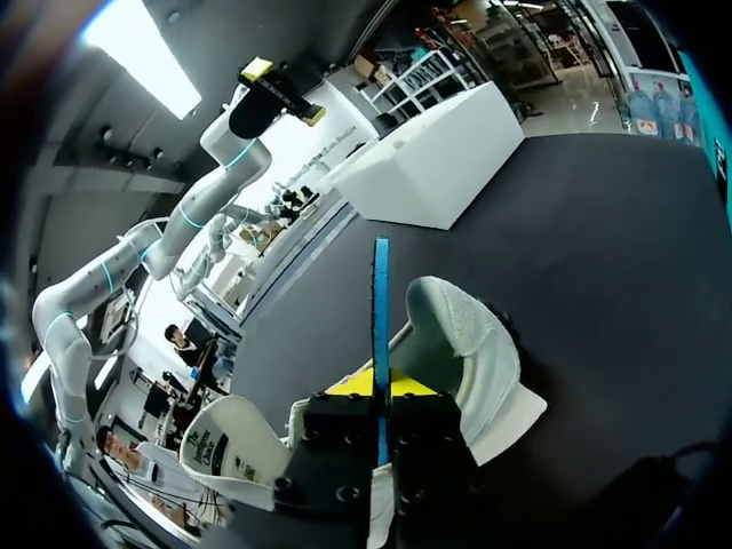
**Measure how much further back point (485, 114) is relative to point (225, 454). Reply in plain English.**
Behind point (225, 454), at a greater camera distance, sits point (485, 114), by 23.0 centimeters.

**Estimate depth: the insole at (380, 321). Reply in plain English.**
The image puts the insole at (380, 321) at a depth of 10.1 centimeters.

**Find the depth of point (280, 452). Reply in plain English.**
Judging by eye, point (280, 452) is 11.7 centimeters from the camera.

